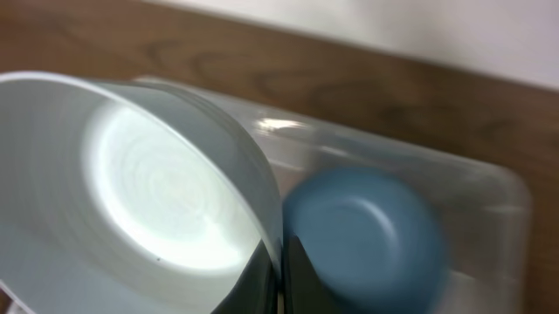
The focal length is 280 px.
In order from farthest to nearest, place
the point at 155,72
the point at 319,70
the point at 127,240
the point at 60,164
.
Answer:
1. the point at 155,72
2. the point at 319,70
3. the point at 127,240
4. the point at 60,164

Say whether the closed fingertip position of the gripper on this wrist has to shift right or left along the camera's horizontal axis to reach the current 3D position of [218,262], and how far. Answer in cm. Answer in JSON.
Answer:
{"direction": "left", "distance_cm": 2.9}

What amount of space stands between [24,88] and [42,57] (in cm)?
54.6

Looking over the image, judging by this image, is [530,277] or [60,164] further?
[530,277]

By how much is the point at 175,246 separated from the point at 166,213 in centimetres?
2.0

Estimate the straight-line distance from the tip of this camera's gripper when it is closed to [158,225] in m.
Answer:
0.079

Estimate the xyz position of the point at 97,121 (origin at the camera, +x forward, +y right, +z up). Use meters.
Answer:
(0.125, -0.080, 0.015)

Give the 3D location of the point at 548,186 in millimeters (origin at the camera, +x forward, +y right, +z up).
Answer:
(351, 340, -38)

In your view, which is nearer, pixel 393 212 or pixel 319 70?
pixel 393 212

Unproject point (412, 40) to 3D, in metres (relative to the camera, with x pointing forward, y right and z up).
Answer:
(0.393, 0.190, 0.161)

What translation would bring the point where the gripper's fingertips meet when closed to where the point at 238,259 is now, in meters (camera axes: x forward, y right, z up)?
(0.044, -0.018, -0.016)

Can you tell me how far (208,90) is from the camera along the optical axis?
1.450 ft

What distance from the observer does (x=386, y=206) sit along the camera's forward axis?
277mm

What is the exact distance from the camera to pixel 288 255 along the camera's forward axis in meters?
0.079

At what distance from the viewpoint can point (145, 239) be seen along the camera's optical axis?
0.150m

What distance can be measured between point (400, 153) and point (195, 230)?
0.321m

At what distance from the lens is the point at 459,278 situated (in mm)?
331

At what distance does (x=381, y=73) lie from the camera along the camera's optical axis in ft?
1.376

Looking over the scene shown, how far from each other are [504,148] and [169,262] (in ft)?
1.393

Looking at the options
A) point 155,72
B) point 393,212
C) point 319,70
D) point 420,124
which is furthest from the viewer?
point 155,72

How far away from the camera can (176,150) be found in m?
0.124

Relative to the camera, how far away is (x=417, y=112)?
39.7 cm

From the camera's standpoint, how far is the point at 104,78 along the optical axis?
47.5 centimetres

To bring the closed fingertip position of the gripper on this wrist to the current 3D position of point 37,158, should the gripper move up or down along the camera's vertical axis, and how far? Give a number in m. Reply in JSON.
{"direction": "up", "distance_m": 0.034}

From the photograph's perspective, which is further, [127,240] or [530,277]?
[530,277]

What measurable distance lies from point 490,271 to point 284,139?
298 millimetres

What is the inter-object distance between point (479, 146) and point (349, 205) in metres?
0.222
